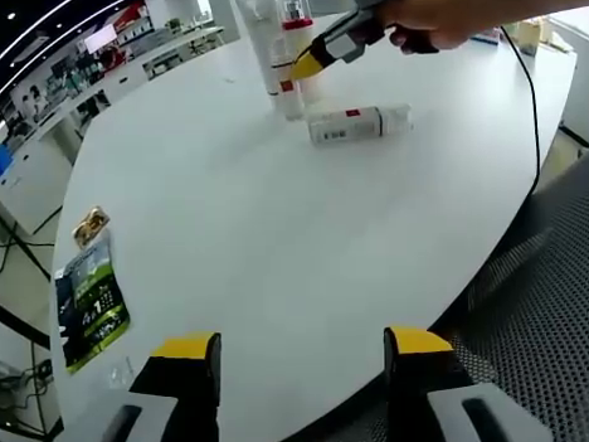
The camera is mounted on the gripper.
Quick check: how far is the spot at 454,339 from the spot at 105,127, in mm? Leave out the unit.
870
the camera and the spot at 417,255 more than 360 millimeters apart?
No.
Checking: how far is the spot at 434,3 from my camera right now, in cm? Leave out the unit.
16.5
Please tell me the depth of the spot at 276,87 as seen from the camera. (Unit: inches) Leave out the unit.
12.9
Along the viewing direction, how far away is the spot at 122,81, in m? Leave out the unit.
1.672
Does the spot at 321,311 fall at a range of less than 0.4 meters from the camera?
Yes.
